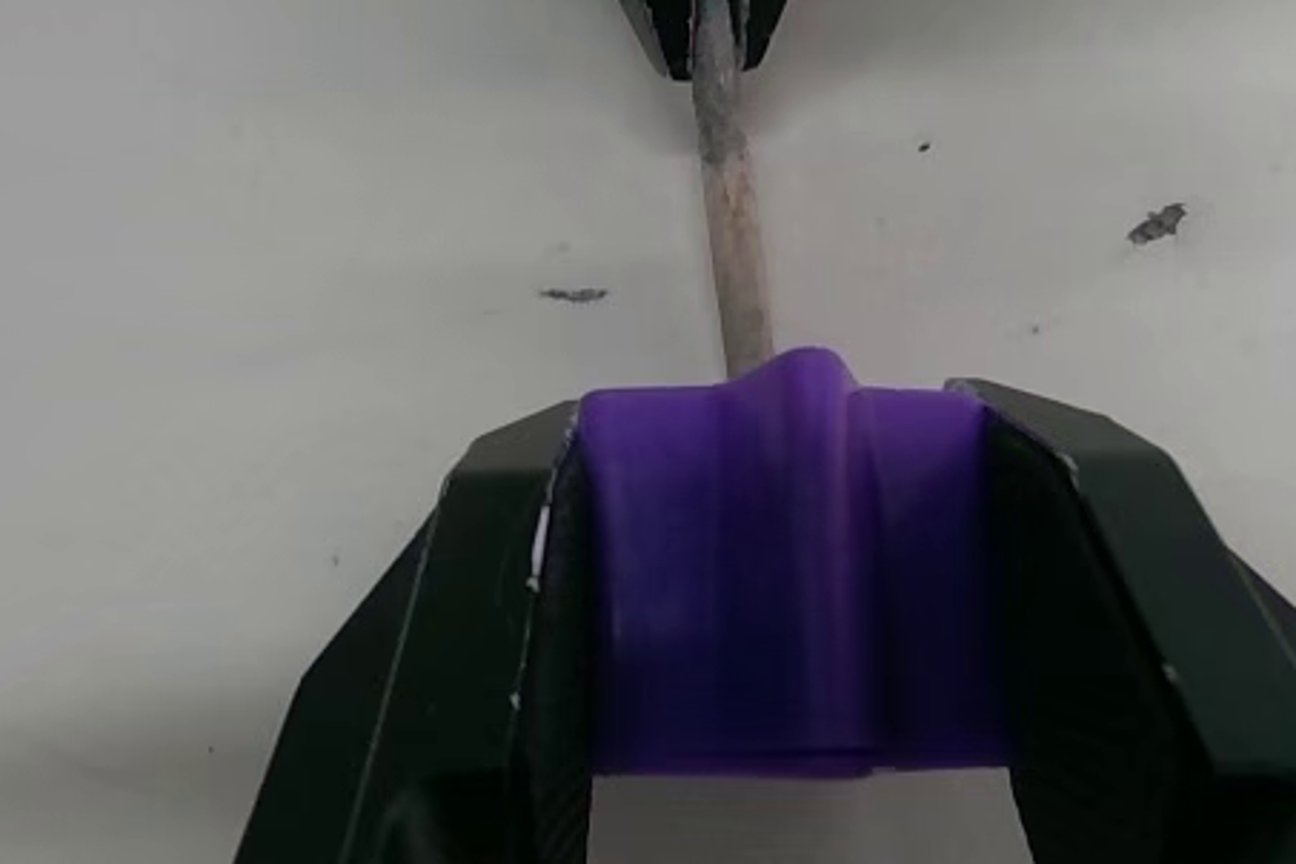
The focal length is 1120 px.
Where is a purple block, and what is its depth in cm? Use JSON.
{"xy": [785, 513], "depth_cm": 8.1}
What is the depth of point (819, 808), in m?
0.09
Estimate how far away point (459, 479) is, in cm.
7.7
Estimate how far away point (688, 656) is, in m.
0.08
